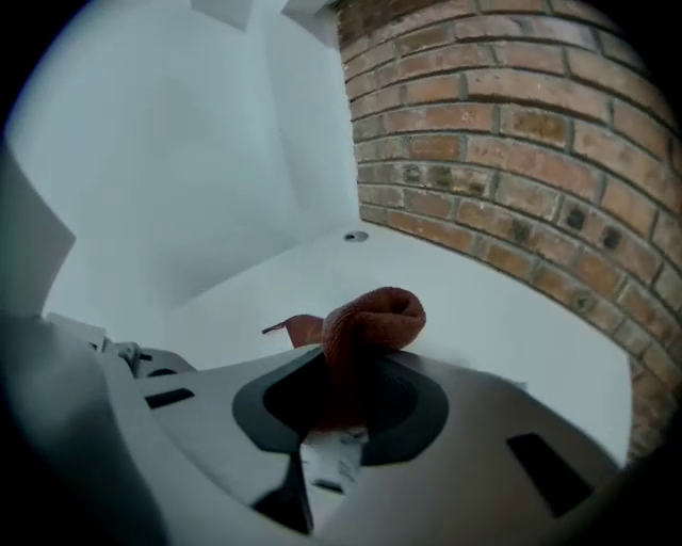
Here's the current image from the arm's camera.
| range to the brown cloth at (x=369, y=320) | 9 cm. |
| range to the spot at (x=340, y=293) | 28 cm. |
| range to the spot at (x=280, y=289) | 31 cm. |
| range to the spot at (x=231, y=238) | 36 cm. |
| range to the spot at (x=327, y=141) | 37 cm. |
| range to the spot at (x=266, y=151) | 32 cm. |
